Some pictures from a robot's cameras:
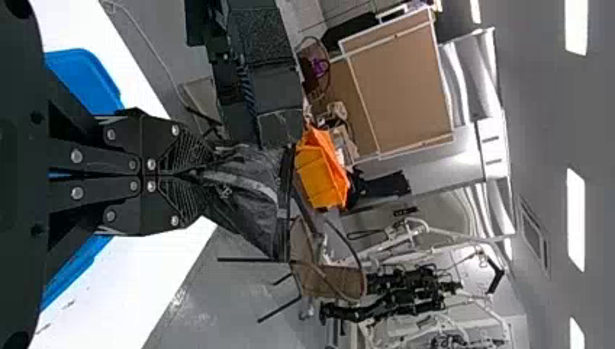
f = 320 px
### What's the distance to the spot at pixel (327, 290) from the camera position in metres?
1.93 m.

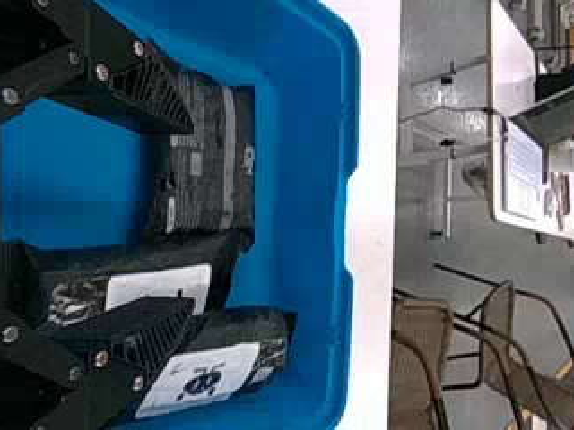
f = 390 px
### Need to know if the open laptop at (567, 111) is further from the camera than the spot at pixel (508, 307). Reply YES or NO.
NO.

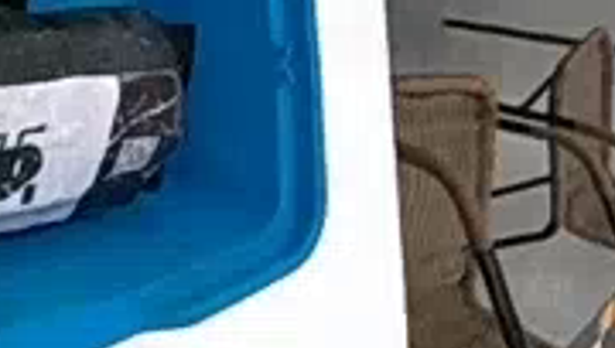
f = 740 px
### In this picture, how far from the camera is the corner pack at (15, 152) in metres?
0.19 m.

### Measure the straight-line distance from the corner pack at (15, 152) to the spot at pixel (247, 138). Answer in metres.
0.10 m.

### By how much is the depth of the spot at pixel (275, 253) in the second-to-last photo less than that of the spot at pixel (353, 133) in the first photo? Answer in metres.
3.26 m.

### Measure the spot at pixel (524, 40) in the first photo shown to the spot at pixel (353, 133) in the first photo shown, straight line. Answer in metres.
2.06 m.

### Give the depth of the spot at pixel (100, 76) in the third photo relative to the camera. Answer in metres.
0.20 m.

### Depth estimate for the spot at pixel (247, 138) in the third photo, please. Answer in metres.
0.27 m.

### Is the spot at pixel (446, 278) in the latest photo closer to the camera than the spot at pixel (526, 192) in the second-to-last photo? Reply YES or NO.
NO.

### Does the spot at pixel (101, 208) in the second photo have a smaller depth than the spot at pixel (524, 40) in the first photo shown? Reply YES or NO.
YES.

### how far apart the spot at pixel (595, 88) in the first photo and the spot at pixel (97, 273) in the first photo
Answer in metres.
3.35 m.

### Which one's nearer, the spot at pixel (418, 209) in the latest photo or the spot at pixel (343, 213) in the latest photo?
The spot at pixel (343, 213) in the latest photo.

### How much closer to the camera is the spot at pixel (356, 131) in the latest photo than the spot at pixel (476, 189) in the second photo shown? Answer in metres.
0.93 m.

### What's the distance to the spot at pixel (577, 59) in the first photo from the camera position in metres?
2.58 m.

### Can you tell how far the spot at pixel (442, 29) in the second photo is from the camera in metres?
2.31 m.

